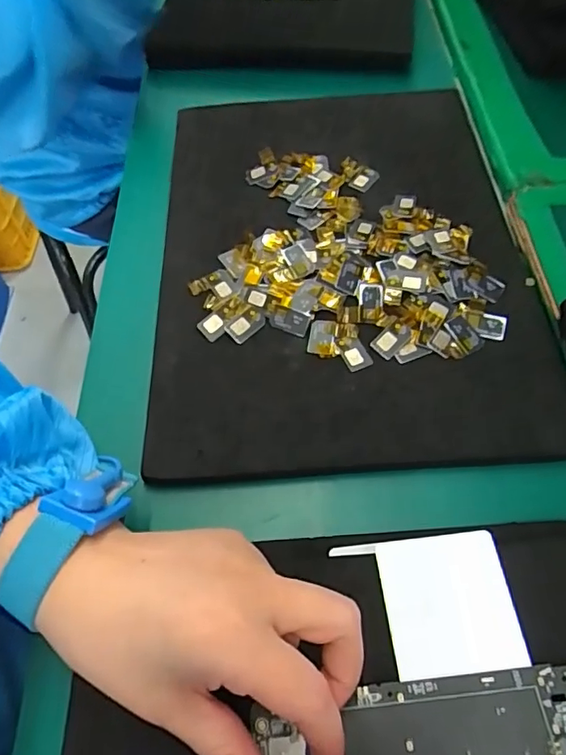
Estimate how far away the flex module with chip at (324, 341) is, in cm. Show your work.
Edges: (322, 320), (322, 358)
Actual size: about 2.4 cm
Size in the image = 358 - 320 = 38 px
Focal length: about 520 px
Distance from the camera = focal length * actual size / size in the image = 520 * 2.4 / 38 = 32.8 cm
